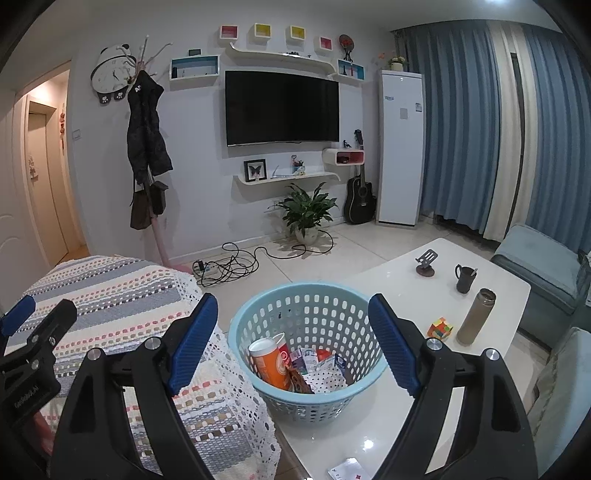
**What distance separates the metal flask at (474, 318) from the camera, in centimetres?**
47.3 cm

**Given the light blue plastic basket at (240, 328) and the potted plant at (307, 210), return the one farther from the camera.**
the potted plant

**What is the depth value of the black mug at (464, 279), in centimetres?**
71.1 cm

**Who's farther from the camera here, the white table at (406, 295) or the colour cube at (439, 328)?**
the white table

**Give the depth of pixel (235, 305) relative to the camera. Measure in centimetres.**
132.4 cm

